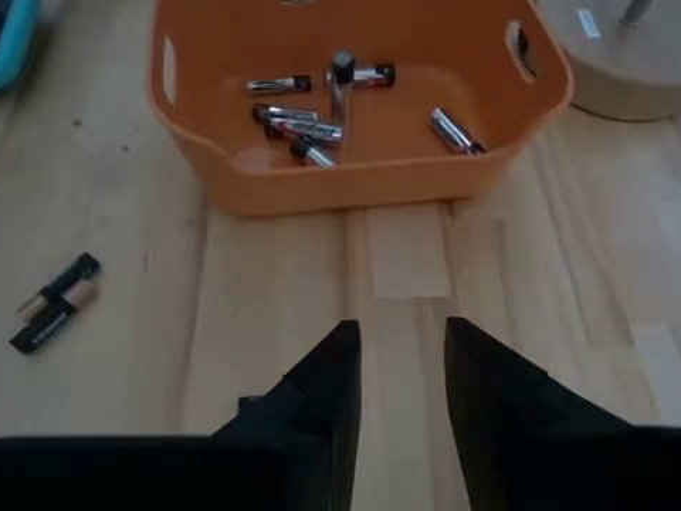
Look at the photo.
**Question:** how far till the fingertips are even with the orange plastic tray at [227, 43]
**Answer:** I'd say 22.9 centimeters.

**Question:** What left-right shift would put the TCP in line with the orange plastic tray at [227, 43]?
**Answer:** I'd say 8.7 centimeters left.

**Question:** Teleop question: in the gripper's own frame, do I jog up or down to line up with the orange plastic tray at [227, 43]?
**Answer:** You'd move up.

